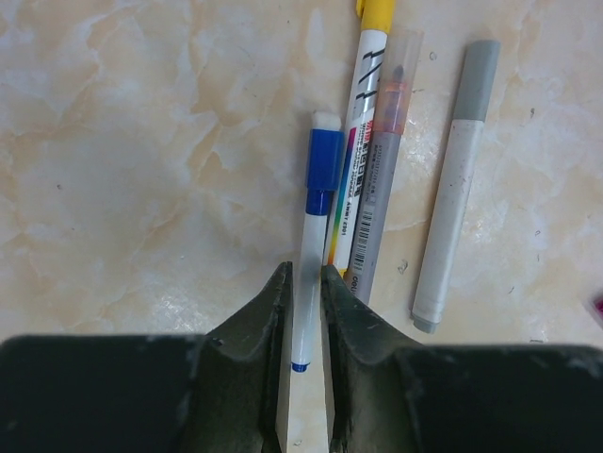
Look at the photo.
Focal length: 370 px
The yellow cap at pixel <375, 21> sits 9.9 centimetres from the gripper's fingertips.
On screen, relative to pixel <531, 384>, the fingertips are higher.
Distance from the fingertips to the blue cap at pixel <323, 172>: 4.1 centimetres.
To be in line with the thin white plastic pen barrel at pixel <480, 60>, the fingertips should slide 6.6 centimetres right.
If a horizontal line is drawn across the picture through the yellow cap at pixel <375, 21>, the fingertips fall below it.
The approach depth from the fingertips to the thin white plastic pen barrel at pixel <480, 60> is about 6.0 centimetres.
